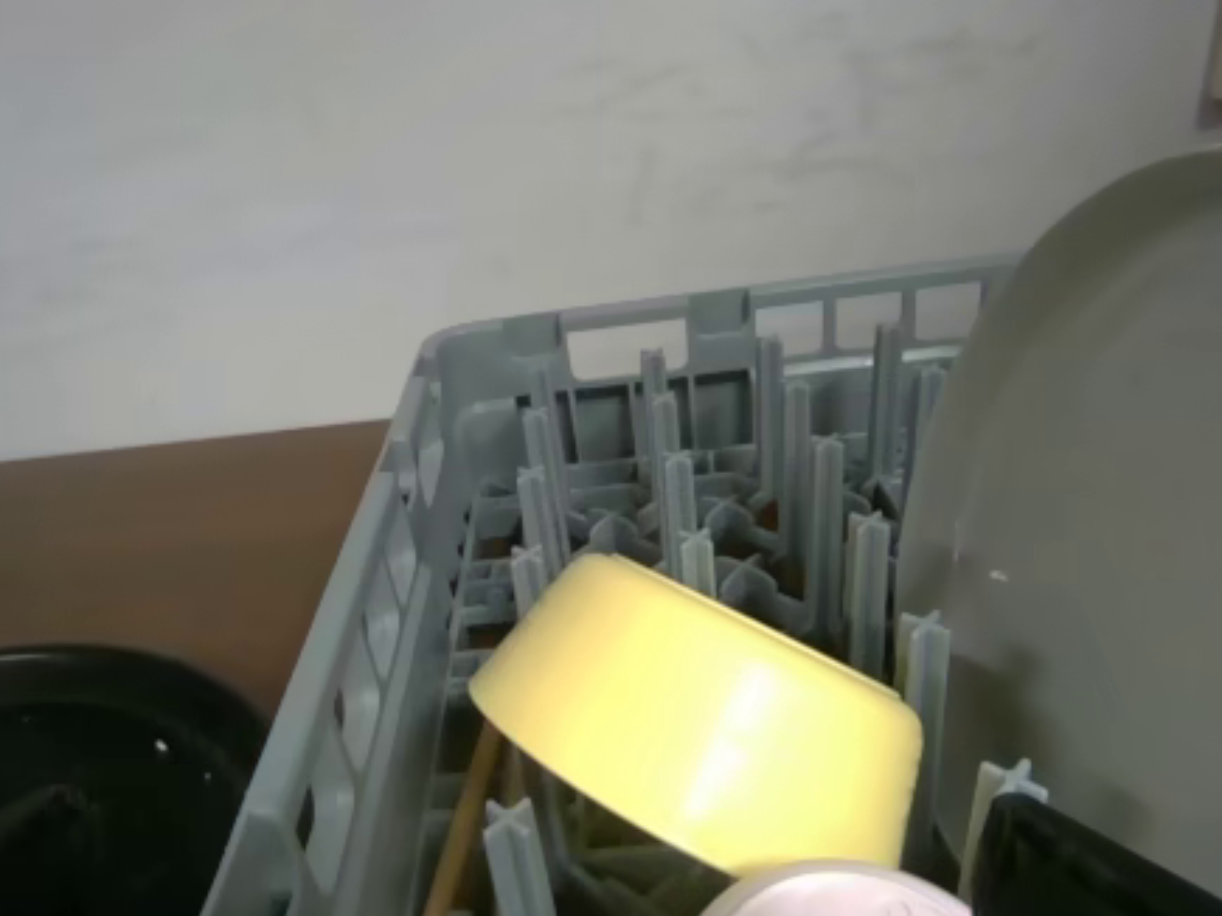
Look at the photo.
[request] Would the robot find the yellow bowl at (723,734) too wide for its fingers, which open to 3.3cm?
[reply] yes
[request] Which horizontal direction does the yellow bowl at (723,734) take toward the plate at (1172,524) in this image, right or left?
[reply] right
[request] Going by the photo, to move the plate at (1172,524) to where the chopstick at (456,872) is, would you go right or left?
[reply] left
